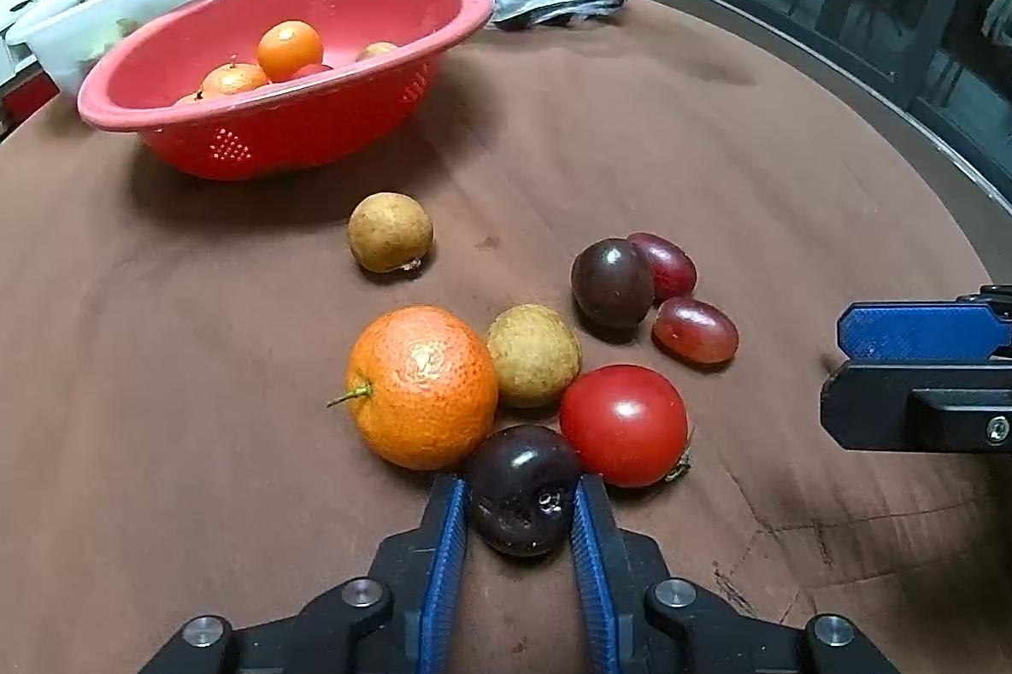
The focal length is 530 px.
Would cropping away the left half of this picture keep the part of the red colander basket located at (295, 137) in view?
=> no
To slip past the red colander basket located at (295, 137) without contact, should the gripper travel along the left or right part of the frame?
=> right
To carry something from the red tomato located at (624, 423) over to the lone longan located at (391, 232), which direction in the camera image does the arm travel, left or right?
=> left
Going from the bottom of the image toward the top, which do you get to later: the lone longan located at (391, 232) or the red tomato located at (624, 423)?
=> the lone longan
